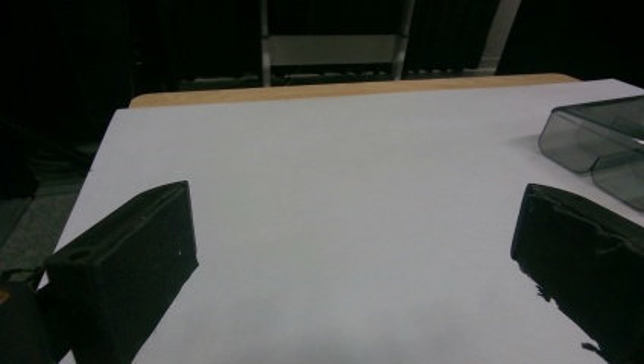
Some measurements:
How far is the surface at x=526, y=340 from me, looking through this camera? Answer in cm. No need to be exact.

18 cm.

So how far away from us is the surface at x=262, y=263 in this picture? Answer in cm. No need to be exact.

21 cm.

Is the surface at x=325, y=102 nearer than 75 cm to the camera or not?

Yes.

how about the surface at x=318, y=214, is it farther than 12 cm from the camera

Yes.

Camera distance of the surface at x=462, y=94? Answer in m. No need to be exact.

0.48 m.

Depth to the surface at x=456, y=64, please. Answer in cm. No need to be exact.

270 cm.

